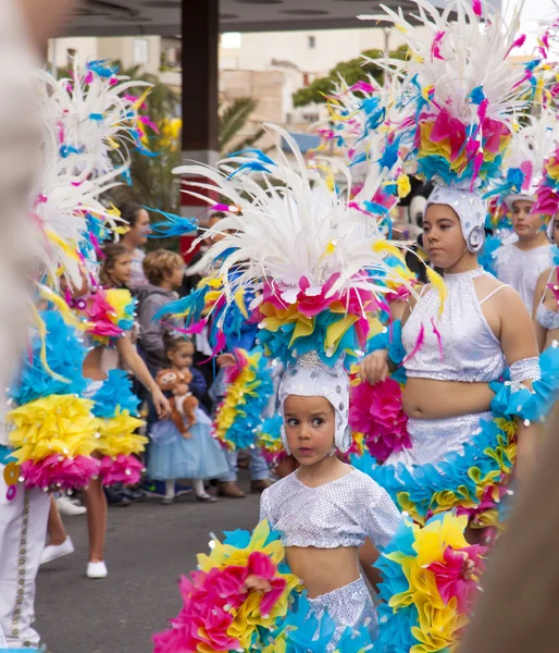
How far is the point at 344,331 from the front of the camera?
388cm

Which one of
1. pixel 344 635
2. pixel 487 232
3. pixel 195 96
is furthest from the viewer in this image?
pixel 195 96

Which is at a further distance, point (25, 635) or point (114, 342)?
point (114, 342)

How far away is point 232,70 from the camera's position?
5684 cm

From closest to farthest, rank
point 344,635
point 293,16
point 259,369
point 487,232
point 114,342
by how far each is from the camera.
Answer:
point 344,635 < point 114,342 < point 259,369 < point 487,232 < point 293,16

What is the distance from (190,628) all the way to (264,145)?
1229 inches

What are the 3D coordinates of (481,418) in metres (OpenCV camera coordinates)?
(0.75, 0.34, 4.50)

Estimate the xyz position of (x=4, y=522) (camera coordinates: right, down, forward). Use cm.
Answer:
(-116, 83, 514)

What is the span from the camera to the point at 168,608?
592 cm

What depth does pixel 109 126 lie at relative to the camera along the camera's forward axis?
7031 millimetres

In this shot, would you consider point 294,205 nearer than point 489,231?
Yes

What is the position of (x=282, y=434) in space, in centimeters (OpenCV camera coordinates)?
(1, 36, 401)

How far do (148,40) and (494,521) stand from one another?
44429mm

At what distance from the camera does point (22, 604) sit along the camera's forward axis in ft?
16.8

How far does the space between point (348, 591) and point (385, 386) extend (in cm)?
138

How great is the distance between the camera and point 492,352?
4512 mm

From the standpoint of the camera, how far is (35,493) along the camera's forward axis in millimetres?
5254

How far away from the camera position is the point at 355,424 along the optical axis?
5.03 meters

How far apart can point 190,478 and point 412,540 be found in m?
5.15

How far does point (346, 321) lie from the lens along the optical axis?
3881mm

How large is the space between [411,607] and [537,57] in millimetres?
2693

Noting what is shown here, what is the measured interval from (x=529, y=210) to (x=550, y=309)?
2.13 m

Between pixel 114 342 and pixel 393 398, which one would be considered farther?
pixel 114 342
